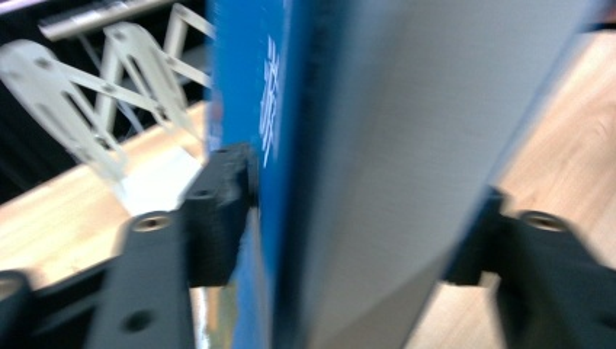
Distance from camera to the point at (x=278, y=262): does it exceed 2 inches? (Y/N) Y.
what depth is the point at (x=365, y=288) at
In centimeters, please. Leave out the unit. 7.5
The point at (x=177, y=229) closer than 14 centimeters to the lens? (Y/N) Y.
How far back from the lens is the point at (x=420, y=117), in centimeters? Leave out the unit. 5.7
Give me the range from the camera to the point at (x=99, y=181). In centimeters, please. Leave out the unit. 40.4
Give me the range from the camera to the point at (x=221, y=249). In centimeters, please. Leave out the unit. 8.0
